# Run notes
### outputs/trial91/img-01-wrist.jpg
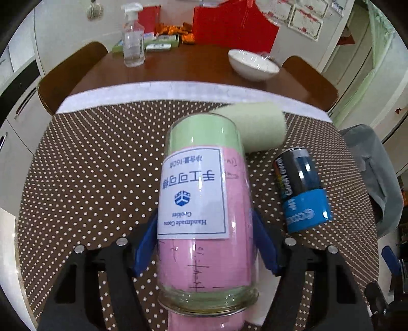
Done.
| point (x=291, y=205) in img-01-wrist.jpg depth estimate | 7.4 inches |
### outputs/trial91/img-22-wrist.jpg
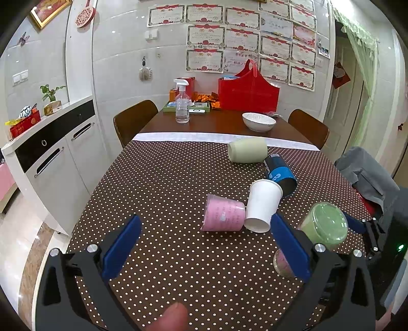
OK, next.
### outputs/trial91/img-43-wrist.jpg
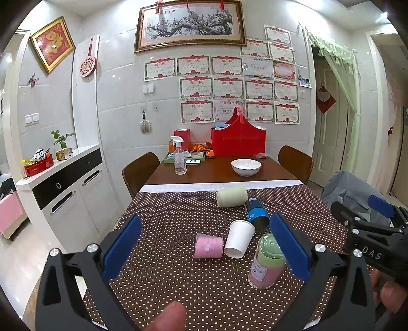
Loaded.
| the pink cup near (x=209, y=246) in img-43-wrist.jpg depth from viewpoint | 13.9 inches |
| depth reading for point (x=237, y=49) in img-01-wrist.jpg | 23.5 inches |
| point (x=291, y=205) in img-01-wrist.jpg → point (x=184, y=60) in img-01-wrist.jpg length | 19.6 inches |
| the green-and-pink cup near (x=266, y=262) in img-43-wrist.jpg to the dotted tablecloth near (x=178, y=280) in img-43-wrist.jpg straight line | 8.5 inches |
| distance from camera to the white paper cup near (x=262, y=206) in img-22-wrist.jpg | 10.6 inches |
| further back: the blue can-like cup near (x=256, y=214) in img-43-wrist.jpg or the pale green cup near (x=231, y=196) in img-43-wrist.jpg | The pale green cup |
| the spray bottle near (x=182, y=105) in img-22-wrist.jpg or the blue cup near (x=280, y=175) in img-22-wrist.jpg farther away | The spray bottle |
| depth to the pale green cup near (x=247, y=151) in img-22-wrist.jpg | 17.0 inches |
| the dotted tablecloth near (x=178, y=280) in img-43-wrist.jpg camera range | 12.1 inches |
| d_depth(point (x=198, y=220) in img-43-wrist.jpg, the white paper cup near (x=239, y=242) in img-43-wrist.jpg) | 6.5 inches |
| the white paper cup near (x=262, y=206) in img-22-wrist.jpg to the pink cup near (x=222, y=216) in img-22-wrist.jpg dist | 3.0 inches |
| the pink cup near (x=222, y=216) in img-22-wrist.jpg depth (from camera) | 10.0 inches |
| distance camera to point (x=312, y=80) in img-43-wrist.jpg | 43.1 inches |
